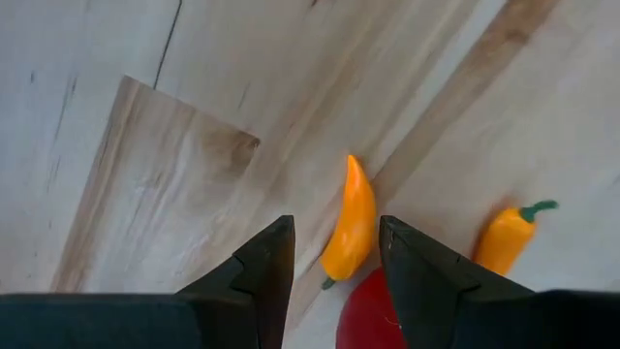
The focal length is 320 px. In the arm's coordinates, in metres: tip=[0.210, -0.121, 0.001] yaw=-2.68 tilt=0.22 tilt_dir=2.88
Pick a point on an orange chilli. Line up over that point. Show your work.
Orange chilli: at (351, 223)
Going straight down, the gripper lands at: (332, 209)
Error right in the picture ≈ 0.006 m
Error up in the picture ≈ -0.003 m
Picture right, in the arm's axes = (cos(yaw), sin(yaw)) = (cos(-2.68), sin(-2.68)) = (-0.895, -0.445)
Picture up, in the arm's axes = (-sin(yaw), cos(yaw)) = (0.445, -0.895)
Move = error right × picture right + error up × picture up = 0.006 × (-0.895, -0.445) + (-0.003) × (0.445, -0.895) = (-0.007, 0.000) m
Goal = tip + move = (0.210, -0.121) + (-0.007, 0.000) = (0.203, -0.121) m
Length of the move = √((-0.007)² + 0.000²) = 0.007 m
Lined up before moving (within 0.02 m)? 0.007 < 0.02, so yes
